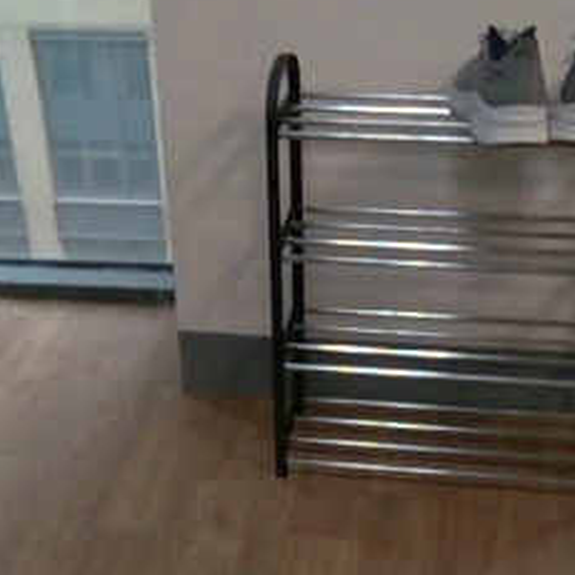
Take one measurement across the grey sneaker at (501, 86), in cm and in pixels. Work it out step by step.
Physical size ≈ 11.1 cm
Opposite edges: (453, 86), (543, 86)
Size in the image = 543 − 453 = 90 px
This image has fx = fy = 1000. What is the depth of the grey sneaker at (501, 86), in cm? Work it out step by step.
Distance = focal length × physical size / size in the image = 1000 × 11.1 / 90 = 123.3 cm
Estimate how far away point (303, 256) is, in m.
1.410
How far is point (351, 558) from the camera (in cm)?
126.3
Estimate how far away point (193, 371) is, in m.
1.626
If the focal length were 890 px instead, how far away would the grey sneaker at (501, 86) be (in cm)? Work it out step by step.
Distance = focal length × physical size / size in the image = 890 × 11.1 / 90 = 109.8 cm
